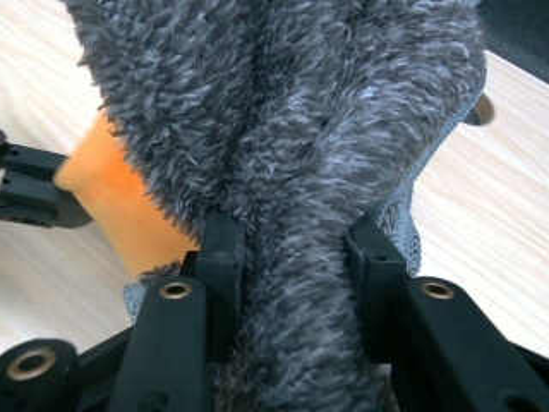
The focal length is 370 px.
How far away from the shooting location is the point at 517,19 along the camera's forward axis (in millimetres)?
1582

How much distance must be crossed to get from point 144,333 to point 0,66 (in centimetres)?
30.7

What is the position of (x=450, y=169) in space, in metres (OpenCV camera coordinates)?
(0.138, -0.029, 0.302)

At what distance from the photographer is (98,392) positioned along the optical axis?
6.1cm

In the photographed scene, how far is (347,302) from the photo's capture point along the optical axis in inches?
3.07

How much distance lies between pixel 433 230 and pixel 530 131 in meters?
0.156

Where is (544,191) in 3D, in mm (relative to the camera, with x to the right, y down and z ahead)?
(216, -12, 309)

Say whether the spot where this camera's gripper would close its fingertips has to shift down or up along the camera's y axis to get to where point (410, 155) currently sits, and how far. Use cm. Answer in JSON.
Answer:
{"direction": "up", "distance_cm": 1.8}

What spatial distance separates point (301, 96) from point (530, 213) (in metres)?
0.283

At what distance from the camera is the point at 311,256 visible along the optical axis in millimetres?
81

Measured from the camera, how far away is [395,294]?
0.247 feet

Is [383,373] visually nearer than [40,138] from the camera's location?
Yes

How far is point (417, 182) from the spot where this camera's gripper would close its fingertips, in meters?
0.207

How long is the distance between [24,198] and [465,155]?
0.309 metres

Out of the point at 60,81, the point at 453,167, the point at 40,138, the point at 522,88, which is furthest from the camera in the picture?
the point at 522,88

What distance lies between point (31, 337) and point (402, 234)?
0.197m

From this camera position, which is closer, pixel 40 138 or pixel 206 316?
pixel 206 316

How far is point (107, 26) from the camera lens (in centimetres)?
7.6

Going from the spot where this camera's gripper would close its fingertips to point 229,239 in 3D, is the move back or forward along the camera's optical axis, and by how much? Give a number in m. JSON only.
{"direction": "back", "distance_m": 0.031}

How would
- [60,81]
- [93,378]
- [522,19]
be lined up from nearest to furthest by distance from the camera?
[93,378]
[60,81]
[522,19]

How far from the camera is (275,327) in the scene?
0.251ft

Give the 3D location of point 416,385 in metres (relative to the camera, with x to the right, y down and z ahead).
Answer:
(0.025, 0.031, 0.067)

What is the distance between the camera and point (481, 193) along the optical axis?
296 millimetres

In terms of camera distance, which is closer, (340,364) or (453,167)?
(340,364)

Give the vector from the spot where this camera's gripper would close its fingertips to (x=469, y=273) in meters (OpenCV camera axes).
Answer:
(0.130, 0.040, 0.149)

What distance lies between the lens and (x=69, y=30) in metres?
0.294

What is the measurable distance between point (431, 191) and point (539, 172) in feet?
0.348
